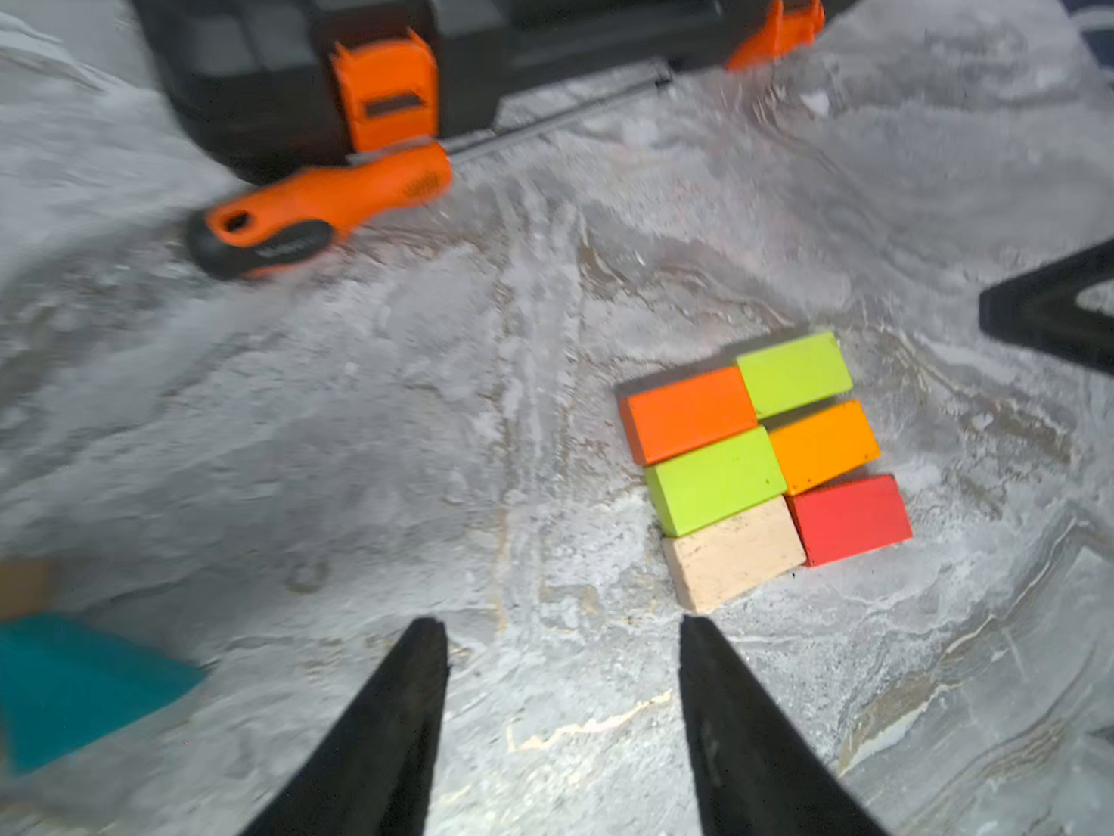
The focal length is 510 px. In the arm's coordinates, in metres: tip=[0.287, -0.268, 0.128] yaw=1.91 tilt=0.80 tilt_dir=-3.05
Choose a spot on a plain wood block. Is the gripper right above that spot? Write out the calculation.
Plain wood block: at (743, 550)
Where the gripper would land: (492, 581)
Offset right in the picture ≈ 0.109 m
Offset up in the picture ≈ 0.010 m
Picture right, in the arm's axes = (cos(yaw), sin(yaw)) = (cos(1.91), sin(1.91)) = (-0.333, 0.943)
Picture up, in the arm's axes = (-sin(yaw), cos(yaw)) = (-0.943, -0.333)
Move = offset right × picture right + offset up × picture up = 0.109 × (-0.333, 0.943) + 0.010 × (-0.943, -0.333) = (-0.046, 0.099) m
New position = tip + move = (0.287, -0.268) + (-0.046, 0.099) = (0.241, -0.169) m
Length of the move = √((-0.046)² + 0.099²) = 0.109 m
Lined up (within 0.02 m)? 0.109 ≥ 0.02, so no
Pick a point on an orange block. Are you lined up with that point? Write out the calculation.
Orange block: at (698, 411)
Where the gripper would land: (492, 581)
Offset right in the picture ≈ 0.091 m
Offset up in the picture ≈ 0.068 m
Picture right, in the arm's axes = (cos(yaw), sin(yaw)) = (cos(1.91), sin(1.91)) = (-0.333, 0.943)
Picture up, in the arm's axes = (-sin(yaw), cos(yaw)) = (-0.943, -0.333)
Move = offset right × picture right + offset up × picture up = 0.091 × (-0.333, 0.943) + 0.068 × (-0.943, -0.333) = (-0.094, 0.063) m
New position = tip + move = (0.287, -0.268) + (-0.094, 0.063) = (0.193, -0.205) m
Length of the move = √((-0.094)² + 0.063²) = 0.113 m
Lined up (within 0.02 m)? 0.113 ≥ 0.02, so no
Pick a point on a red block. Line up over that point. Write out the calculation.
Red block: at (849, 519)
Where the gripper would land: (492, 581)
Offset right in the picture ≈ 0.164 m
Offset up in the picture ≈ 0.023 m
Picture right, in the arm's axes = (cos(yaw), sin(yaw)) = (cos(1.91), sin(1.91)) = (-0.333, 0.943)
Picture up, in the arm's axes = (-sin(yaw), cos(yaw)) = (-0.943, -0.333)
Move = offset right × picture right + offset up × picture up = 0.164 × (-0.333, 0.943) + 0.023 × (-0.943, -0.333) = (-0.076, 0.147) m
New position = tip + move = (0.287, -0.268) + (-0.076, 0.147) = (0.211, -0.121) m
Length of the move = √((-0.076)² + 0.147²) = 0.165 m
Already lined up (within 0.02 m)? 0.165 ≥ 0.02, so no
